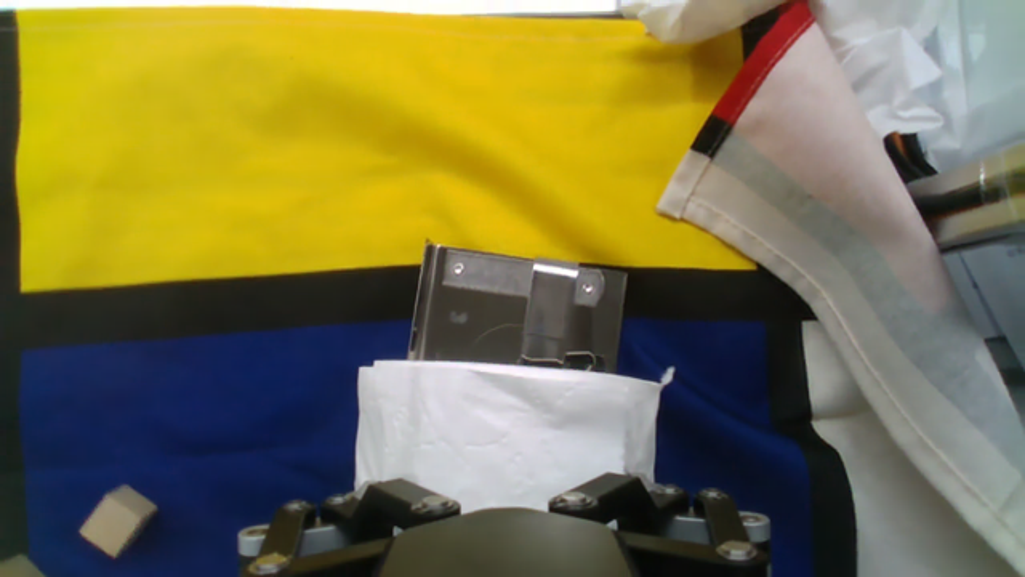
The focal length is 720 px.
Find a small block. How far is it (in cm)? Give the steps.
Position in the image: (122, 513)
Opposite edges: (97, 505), (137, 535)
Span in pixels = √((137 - 97)² + (535 - 505)²) = 50 px
Actual span ≈ 2.2 cm
Depth = focal length × actual span / span in pixels = 720 × 2.2 / 50 = 31.7 cm
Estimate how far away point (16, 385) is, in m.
0.334
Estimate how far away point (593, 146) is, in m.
0.371
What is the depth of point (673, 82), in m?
0.379
